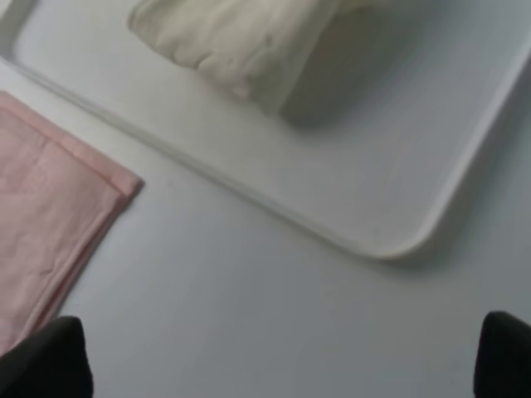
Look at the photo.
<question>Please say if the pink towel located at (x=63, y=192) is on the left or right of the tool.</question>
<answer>left</answer>
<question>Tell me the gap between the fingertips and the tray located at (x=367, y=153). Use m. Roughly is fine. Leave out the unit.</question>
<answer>0.20</answer>
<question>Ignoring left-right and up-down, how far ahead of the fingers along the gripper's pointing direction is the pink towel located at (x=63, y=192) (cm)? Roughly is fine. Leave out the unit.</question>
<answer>23</answer>
